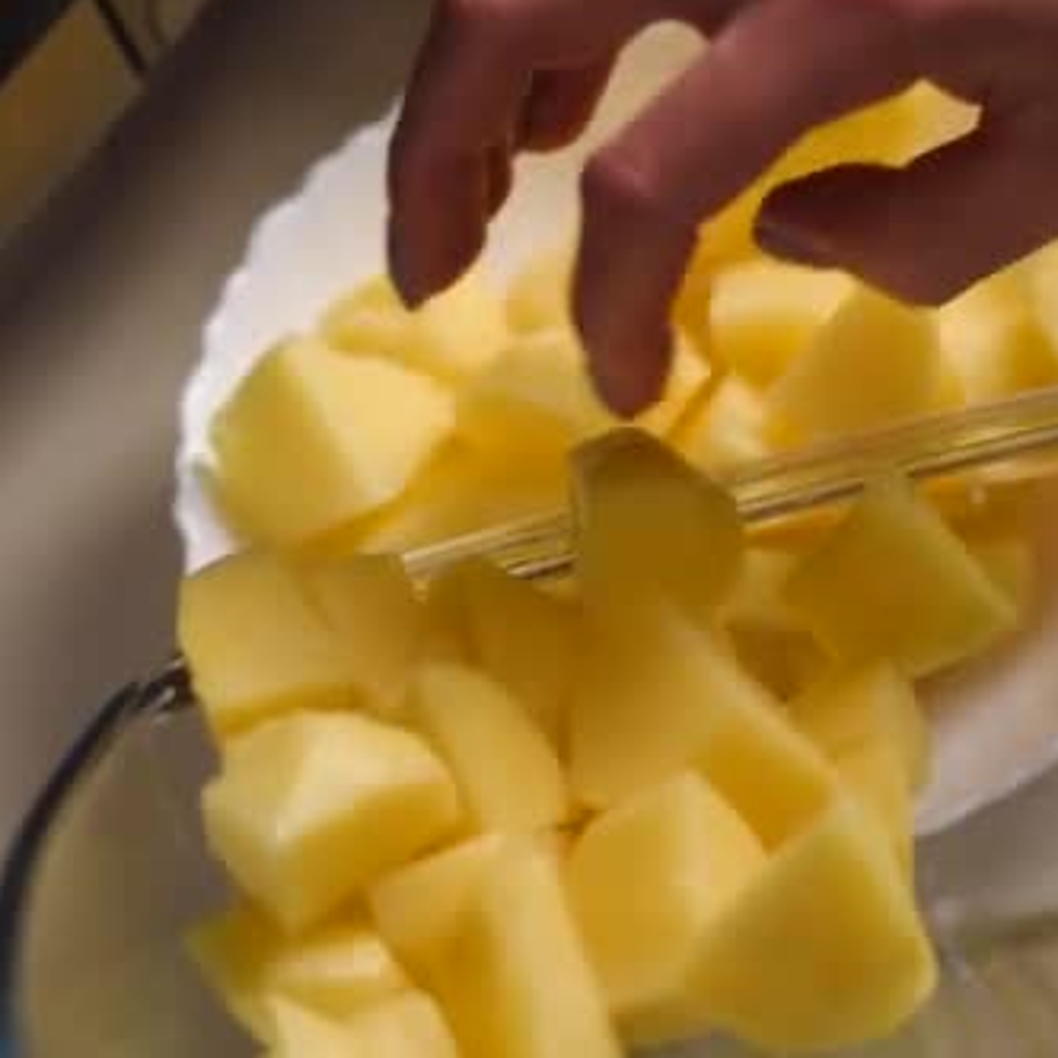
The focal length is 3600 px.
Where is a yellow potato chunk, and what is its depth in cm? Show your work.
Location: (658, 897)
Edge pixels: (626, 1040), (686, 775)
Apparent size = sqrt((686 - 626)**2 + (1040 - 775)**2) = 272 px
True size ~ 4.4 cm
Distance = focal length * true size / apparent size = 3600 * 4.4 / 272 = 58.2 cm
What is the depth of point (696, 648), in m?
0.60
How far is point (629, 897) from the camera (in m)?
0.59
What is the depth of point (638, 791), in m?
0.60
